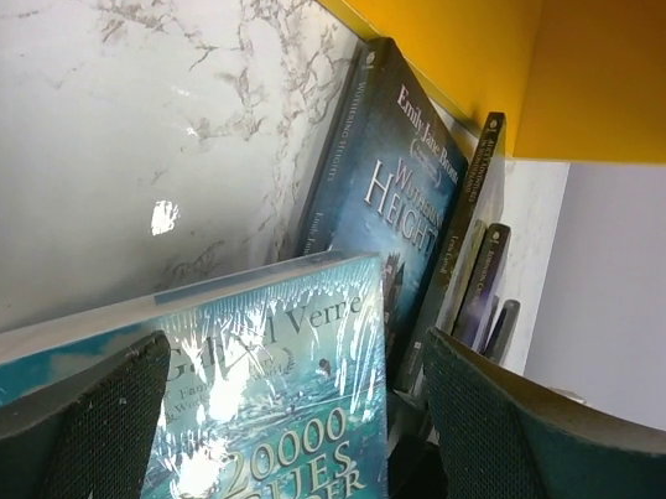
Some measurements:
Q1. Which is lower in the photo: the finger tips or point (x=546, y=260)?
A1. the finger tips

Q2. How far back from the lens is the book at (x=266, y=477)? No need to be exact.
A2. 0.19 meters

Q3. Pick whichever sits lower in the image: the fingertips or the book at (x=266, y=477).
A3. the book at (x=266, y=477)

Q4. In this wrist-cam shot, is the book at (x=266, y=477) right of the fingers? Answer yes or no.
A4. no

